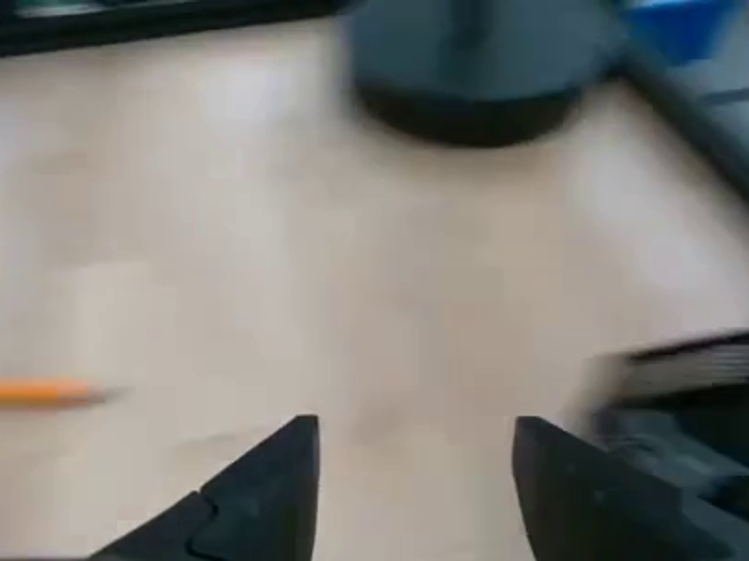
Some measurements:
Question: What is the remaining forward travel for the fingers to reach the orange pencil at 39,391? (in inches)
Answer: approximately 3.8in

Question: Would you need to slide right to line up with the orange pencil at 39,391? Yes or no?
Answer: no

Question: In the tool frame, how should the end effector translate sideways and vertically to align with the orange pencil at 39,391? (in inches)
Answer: 4.9in to the left / 1.5in down

